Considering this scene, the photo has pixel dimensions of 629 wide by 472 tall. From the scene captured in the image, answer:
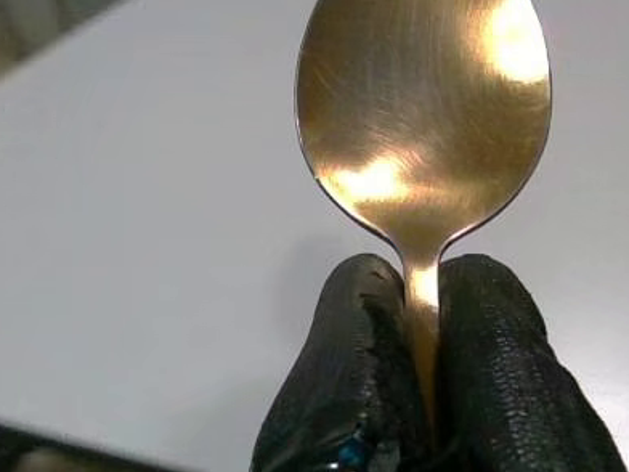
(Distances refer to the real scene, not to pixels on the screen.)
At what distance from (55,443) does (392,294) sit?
0.689ft

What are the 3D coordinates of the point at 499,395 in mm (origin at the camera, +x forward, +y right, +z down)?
(65, 19, 16)

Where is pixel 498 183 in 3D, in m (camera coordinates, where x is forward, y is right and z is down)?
(0.108, 0.031, -0.009)

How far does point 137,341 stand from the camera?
0.29 m

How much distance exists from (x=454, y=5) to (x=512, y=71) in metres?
0.01

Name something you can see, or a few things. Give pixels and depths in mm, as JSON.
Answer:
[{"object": "gold spoon", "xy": [424, 66], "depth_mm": 112}]

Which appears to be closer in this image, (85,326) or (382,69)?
(382,69)

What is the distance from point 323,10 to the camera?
118mm

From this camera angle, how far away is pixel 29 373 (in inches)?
11.17

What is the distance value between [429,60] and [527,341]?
0.06 metres

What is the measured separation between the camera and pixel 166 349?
0.28 metres

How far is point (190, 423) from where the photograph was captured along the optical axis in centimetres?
24.9

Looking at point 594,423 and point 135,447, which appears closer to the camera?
point 594,423

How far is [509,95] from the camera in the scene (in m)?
0.11

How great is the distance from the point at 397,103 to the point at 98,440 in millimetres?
193

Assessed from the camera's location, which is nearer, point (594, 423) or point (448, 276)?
point (594, 423)

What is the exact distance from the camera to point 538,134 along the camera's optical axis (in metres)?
0.11

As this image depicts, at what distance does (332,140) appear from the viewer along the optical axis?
11.5 cm
